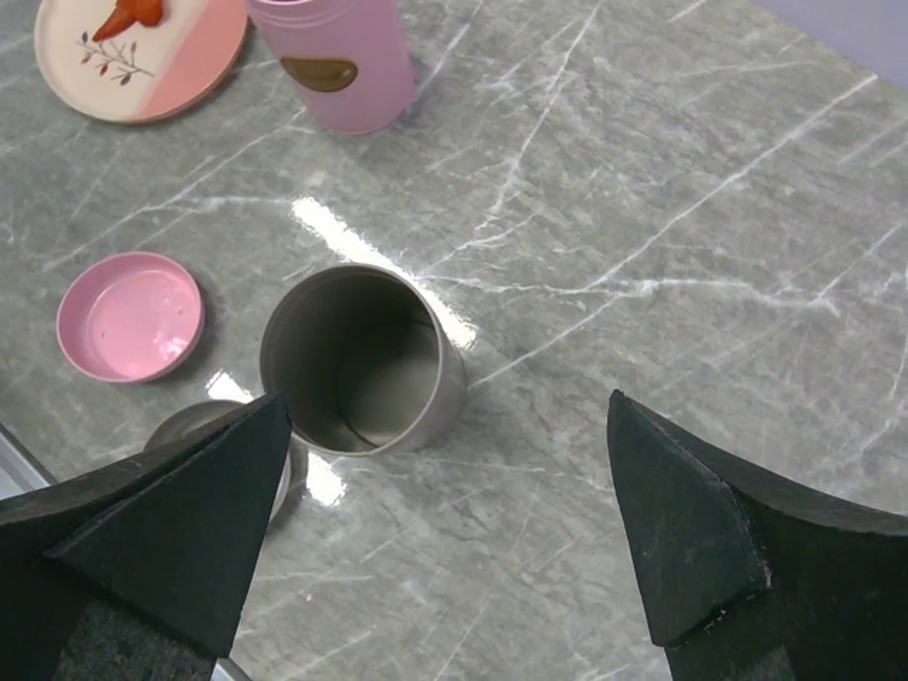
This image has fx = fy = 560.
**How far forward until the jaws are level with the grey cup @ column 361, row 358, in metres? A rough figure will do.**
0.20 metres more.

